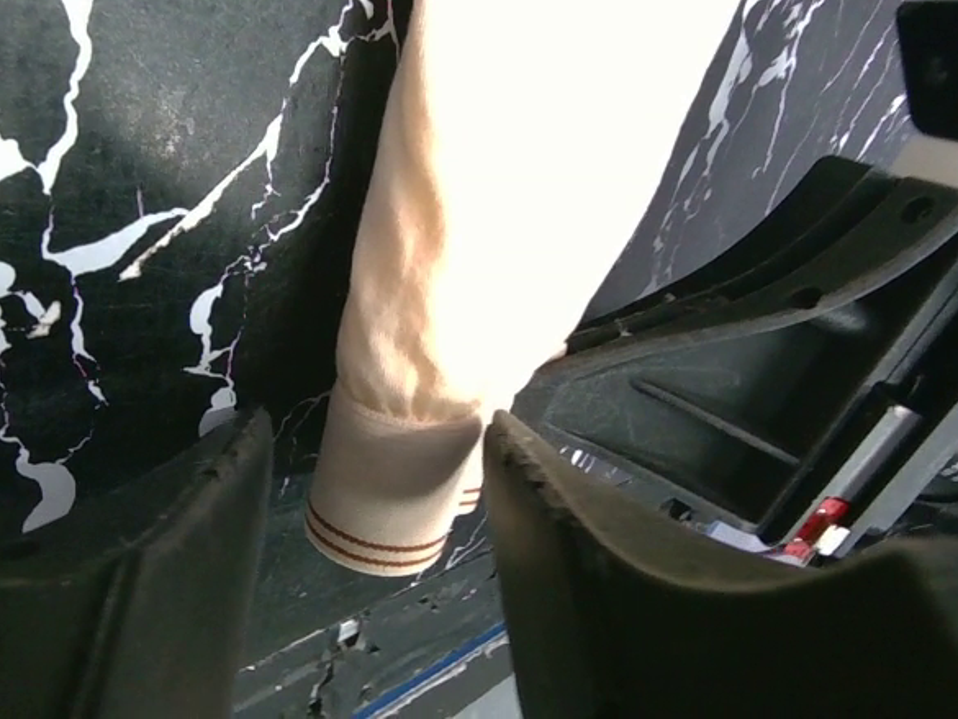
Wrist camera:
How far ahead along the tool axis is the beige fabric @ (567, 22) from the TCP? Reply in plain English.
The beige fabric @ (567, 22) lies ahead of the gripper tips, along the gripper axis, by 3.6cm.
How far left or right of the fingertips is the beige fabric @ (567, 22)? Reply in plain English.
The left-right offset of the beige fabric @ (567, 22) with respect to the end effector is 3.4cm right.
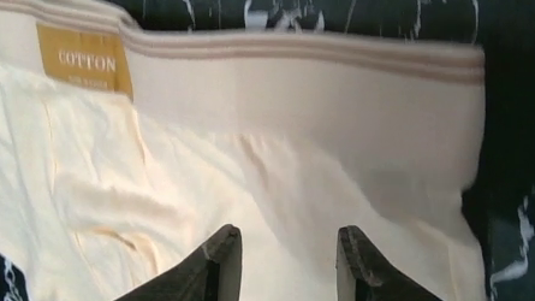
How far ahead along the tool axis is the beige fabric @ (292, 135) from the TCP? Reply in plain English.
The beige fabric @ (292, 135) lies ahead of the gripper tips, along the gripper axis, by 4.6cm.
How far left or right of the fingertips is the beige fabric @ (292, 135)? Reply in plain English.
The left-right offset of the beige fabric @ (292, 135) with respect to the end effector is 0.1cm right.
